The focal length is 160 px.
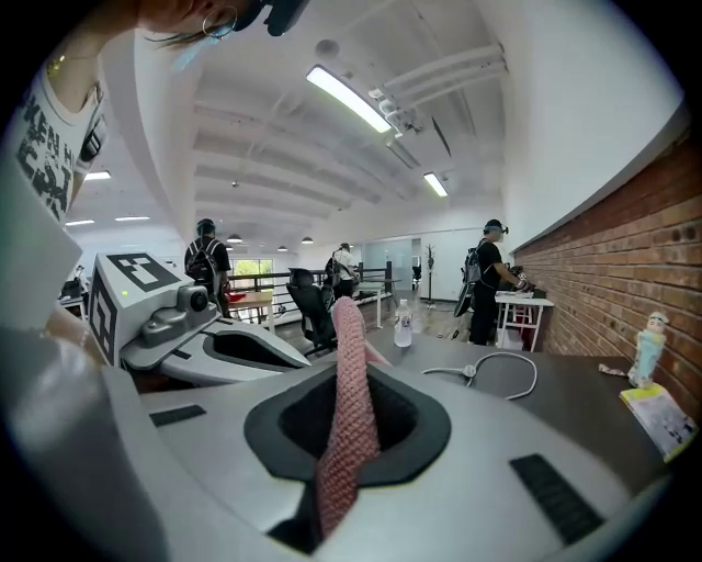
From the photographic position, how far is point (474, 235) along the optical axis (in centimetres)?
415.6

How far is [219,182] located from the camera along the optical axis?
319.0 cm

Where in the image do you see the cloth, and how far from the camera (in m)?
(349, 384), 0.077 m

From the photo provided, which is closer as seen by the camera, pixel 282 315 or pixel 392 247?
pixel 282 315

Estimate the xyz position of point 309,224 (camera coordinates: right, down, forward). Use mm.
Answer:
(-1598, -2012, 5848)

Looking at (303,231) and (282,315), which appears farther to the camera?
(303,231)

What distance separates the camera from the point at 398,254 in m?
5.75

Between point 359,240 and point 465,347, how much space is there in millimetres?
5661

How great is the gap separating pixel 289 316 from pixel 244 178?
354.3cm

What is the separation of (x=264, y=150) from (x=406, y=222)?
466.3 cm

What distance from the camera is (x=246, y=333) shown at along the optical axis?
5.05 inches

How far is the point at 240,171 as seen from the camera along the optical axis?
10.327 feet

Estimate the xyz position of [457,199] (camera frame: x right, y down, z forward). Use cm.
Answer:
(325.7, -246.8, 433.0)

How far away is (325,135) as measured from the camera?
2399mm

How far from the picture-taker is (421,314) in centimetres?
396.6

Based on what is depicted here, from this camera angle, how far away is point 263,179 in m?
3.59

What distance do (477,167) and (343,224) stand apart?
14.899ft
